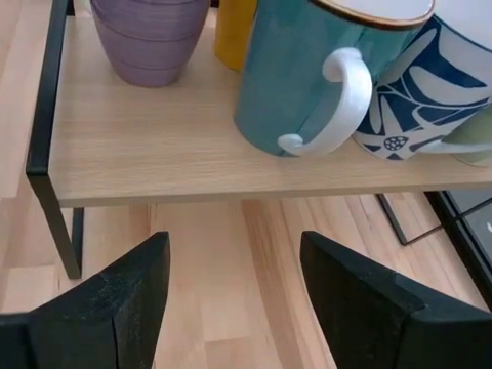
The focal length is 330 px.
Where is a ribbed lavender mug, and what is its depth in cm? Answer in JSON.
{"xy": [150, 30], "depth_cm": 22.2}
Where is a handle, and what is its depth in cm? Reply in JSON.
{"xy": [343, 68], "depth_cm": 16.6}
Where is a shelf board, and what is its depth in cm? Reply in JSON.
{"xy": [152, 148], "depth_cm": 24.1}
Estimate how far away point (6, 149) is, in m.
0.39
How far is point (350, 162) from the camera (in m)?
0.27
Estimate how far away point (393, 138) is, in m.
0.26
